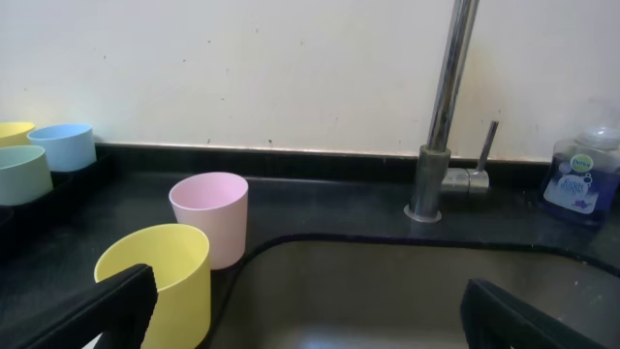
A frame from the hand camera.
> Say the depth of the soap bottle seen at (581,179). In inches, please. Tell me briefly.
Somewhere near 15.9 inches.
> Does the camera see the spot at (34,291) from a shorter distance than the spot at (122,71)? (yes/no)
Yes.
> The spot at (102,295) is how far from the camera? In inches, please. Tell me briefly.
3.0 inches from the camera.
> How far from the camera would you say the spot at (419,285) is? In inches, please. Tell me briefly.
15.8 inches or so.
